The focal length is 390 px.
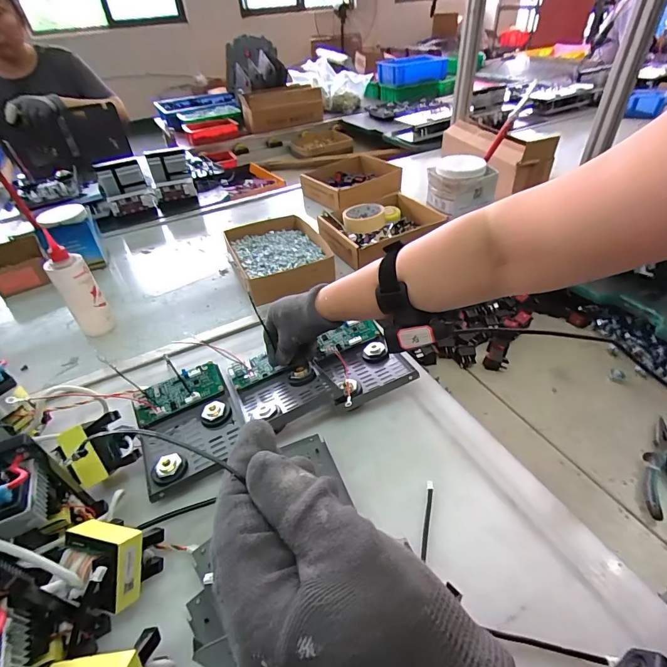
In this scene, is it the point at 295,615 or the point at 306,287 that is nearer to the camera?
the point at 295,615

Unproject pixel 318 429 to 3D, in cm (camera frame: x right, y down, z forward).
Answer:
(-1.9, 12.1, 49.0)

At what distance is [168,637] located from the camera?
13.24 inches

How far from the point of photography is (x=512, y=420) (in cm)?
57.1

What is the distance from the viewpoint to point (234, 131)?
1693 mm

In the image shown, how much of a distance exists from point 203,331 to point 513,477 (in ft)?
1.636

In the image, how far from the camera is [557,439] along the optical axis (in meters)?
0.547

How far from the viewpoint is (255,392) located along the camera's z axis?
0.530 meters

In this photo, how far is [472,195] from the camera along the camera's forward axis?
79.8cm

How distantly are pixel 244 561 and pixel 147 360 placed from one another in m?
0.538

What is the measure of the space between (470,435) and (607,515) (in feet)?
0.603

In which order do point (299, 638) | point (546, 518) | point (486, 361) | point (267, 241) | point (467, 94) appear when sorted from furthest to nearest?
point (467, 94) → point (267, 241) → point (486, 361) → point (546, 518) → point (299, 638)

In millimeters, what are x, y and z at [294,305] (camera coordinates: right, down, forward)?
(-48, -34, 473)

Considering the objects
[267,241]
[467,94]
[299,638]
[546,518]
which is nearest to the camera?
[299,638]

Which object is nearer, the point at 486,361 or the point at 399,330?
the point at 399,330

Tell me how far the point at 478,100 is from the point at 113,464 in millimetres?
1646

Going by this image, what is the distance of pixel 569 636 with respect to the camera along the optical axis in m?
0.320

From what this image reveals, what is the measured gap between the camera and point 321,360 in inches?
22.39

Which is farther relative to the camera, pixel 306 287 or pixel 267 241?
pixel 267 241

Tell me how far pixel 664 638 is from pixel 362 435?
30.9 centimetres

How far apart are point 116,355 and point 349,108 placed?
1903 mm

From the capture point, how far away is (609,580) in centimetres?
35.0

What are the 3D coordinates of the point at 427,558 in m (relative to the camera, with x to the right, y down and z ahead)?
(0.089, 0.213, 0.367)
